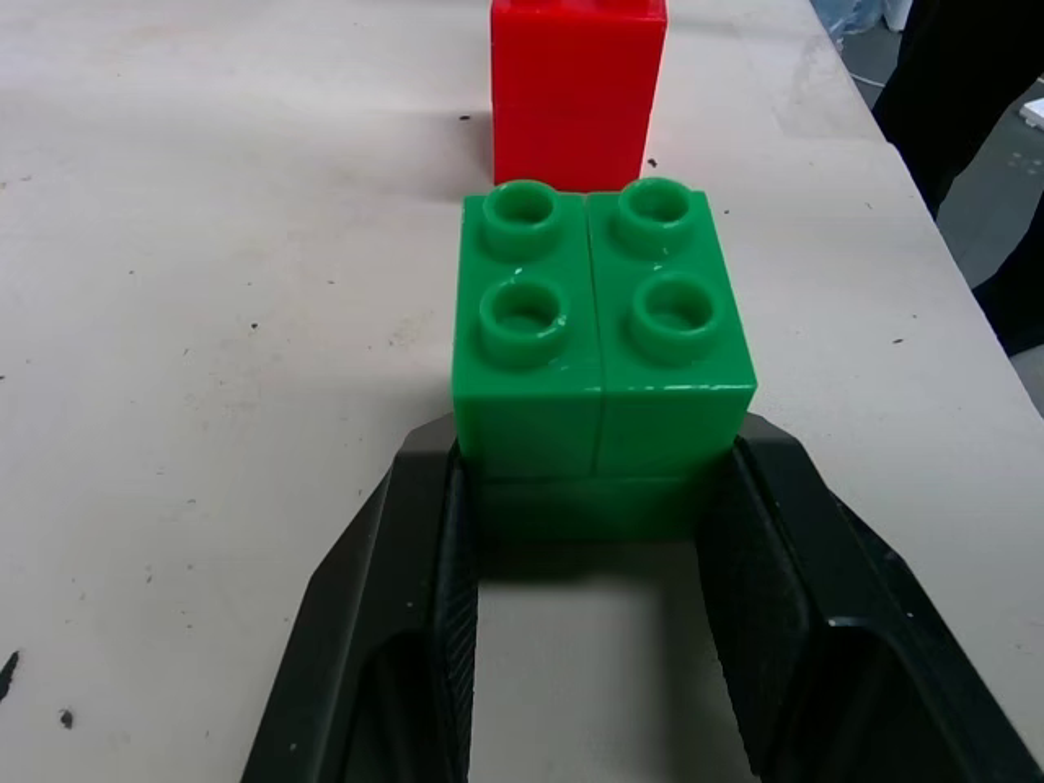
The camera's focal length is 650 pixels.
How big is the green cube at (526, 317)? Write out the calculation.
True span ≈ 3.9 cm
Edges: (526, 181), (526, 477)
Span in pixels = 477 − 181 = 296 px
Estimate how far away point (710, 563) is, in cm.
9.0
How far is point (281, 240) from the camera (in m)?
0.139
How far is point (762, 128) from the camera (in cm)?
16.9
